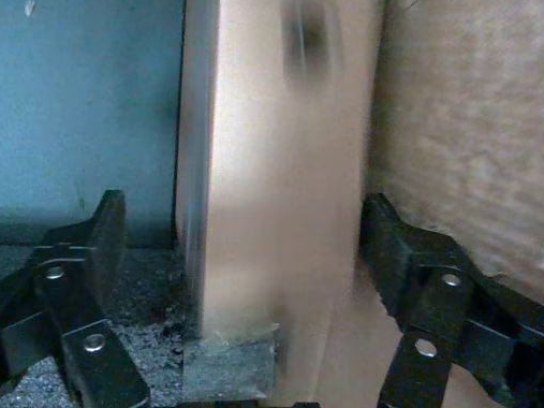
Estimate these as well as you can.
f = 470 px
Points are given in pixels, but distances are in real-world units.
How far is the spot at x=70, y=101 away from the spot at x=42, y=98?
15 mm
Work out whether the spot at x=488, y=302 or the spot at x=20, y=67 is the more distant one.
The spot at x=20, y=67
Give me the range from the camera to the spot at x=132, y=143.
261 mm
